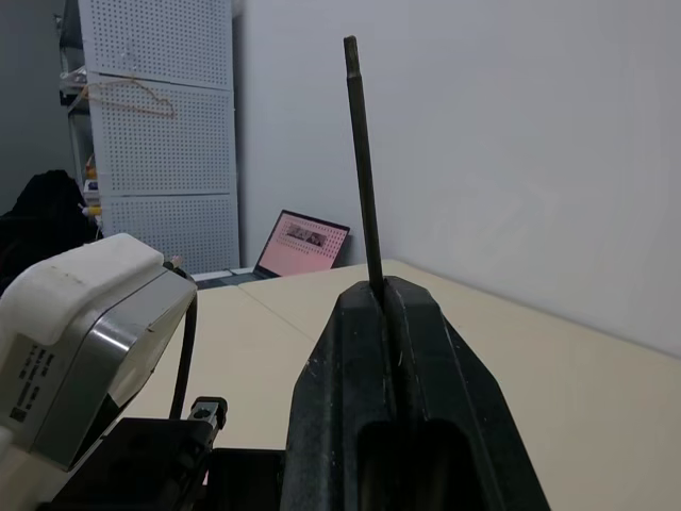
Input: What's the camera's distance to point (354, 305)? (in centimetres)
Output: Around 7.9 centimetres
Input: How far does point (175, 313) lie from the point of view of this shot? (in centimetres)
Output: Around 10.7 centimetres
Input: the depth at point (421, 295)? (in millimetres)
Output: Around 83 millimetres
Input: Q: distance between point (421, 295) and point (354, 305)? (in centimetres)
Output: Around 1.4 centimetres
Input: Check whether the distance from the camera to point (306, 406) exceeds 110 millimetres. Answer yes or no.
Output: No
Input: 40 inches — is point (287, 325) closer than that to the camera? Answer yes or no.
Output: Yes
